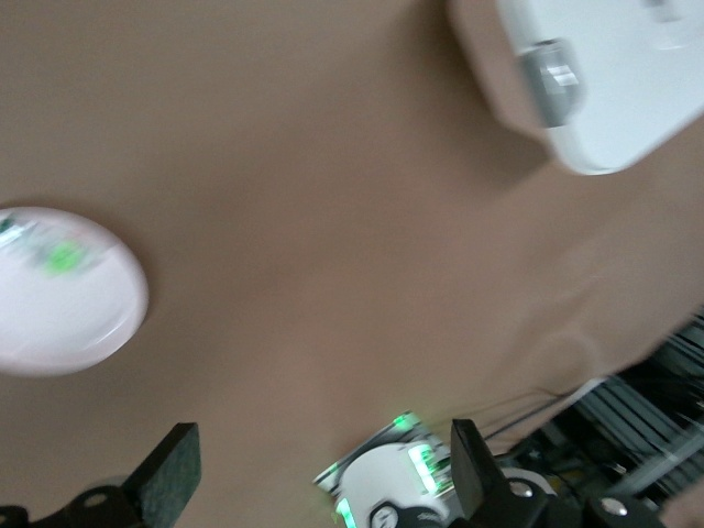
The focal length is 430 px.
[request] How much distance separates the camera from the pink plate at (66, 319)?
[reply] 46.5 centimetres or so.
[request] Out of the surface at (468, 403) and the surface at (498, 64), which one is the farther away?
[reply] It's the surface at (468, 403).
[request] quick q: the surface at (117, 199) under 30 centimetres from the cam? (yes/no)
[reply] No
